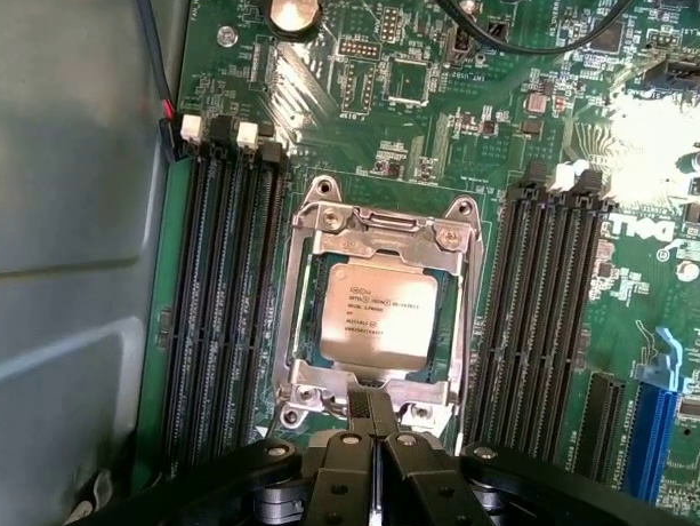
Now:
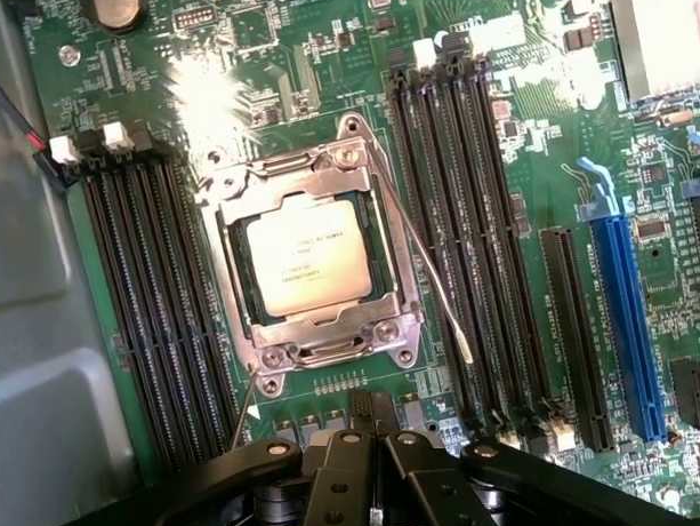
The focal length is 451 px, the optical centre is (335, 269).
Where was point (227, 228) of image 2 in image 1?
[312, 257]
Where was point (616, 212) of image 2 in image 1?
[674, 388]
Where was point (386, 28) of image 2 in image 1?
[531, 132]
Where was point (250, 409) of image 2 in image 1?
[263, 430]
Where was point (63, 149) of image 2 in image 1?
[194, 128]
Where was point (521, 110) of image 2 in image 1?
[620, 256]
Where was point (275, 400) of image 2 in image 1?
[290, 431]
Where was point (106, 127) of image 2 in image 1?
[243, 124]
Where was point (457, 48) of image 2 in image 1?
[594, 186]
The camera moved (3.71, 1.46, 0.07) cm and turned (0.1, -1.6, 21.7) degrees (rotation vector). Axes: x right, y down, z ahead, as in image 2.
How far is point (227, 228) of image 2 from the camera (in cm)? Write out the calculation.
In image 1: (312, 257)
Lens distortion: small
Without the rotation = (312, 257) rotated by (-0.1, 1.6, -21.7) degrees = (322, 265)
Shift in x = 322 - 227 = 95 px
Pixels from centre = 322 - 335 = -13 px
Depth = (focal length * move right - pixels from centre * move ahead) / shift = (451 * 3.71 - (-13) * 0.07) / 95 = (1673.21 - (-0.91)) / 95 = 1674.12 / 95 = 17.6 cm
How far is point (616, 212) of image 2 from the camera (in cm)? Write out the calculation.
In image 1: (674, 388)
Lens distortion: small
Without the rotation = (674, 388) rotated by (-0.1, 1.6, -21.7) degrees = (715, 252)
Shift in x = 715 - 616 = 99 px
Pixels from centre = 715 - 335 = 380 px
Depth = (focal length * move right - pixels from centre * move ahead) / shift = (451 * 3.71 - 380 * 0.07) / 99 = (1673.21 - 26.6) / 99 = 1646.61 / 99 = 16.6 cm
